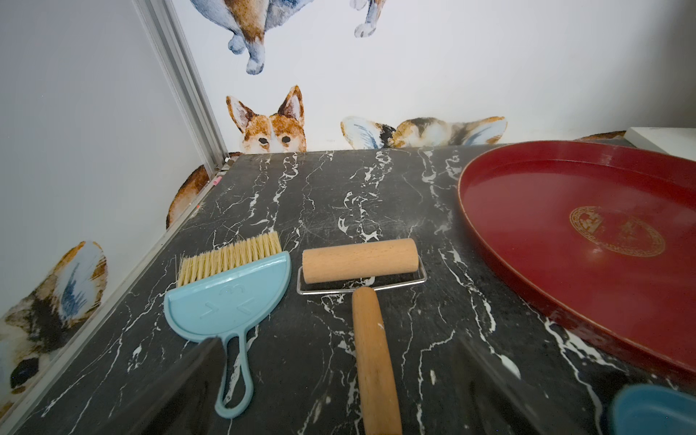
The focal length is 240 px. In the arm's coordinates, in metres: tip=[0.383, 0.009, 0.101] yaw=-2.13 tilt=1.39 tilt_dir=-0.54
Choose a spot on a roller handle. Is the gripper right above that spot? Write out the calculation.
Roller handle: pixel (380, 415)
Where the gripper would land: (352, 427)
Offset right in the image ≈ 0.018 m
Offset up in the image ≈ -0.001 m
Image right, in the arm's axes = (cos(yaw), sin(yaw)) = (cos(-2.13), sin(-2.13)) = (-0.531, -0.848)
Image up, in the arm's axes = (-sin(yaw), cos(yaw)) = (0.848, -0.531)
Move = offset right × image right + offset up × image up = 0.018 × (-0.531, -0.848) + (-0.001) × (0.848, -0.531) = (-0.010, -0.015) m
Goal = tip + move = (0.383, 0.009) + (-0.010, -0.015) = (0.373, -0.006) m
Length of the move = √((-0.010)² + (-0.015)²) = 0.018 m
Lined up (within 0.02 m)? 0.018 < 0.02, so yes
